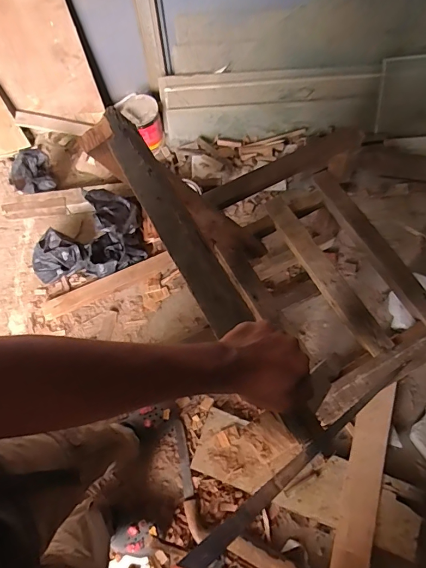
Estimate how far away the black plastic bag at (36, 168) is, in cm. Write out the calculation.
Edge pixels: (9, 180), (55, 180)
Physical span ≈ 17.6 cm
Span in pixels = 55 − 9 = 46 px
Focal length ≈ 400 px
Depth = focal length × physical span / span in pixels = 400 × 17.6 / 46 = 153.0 cm
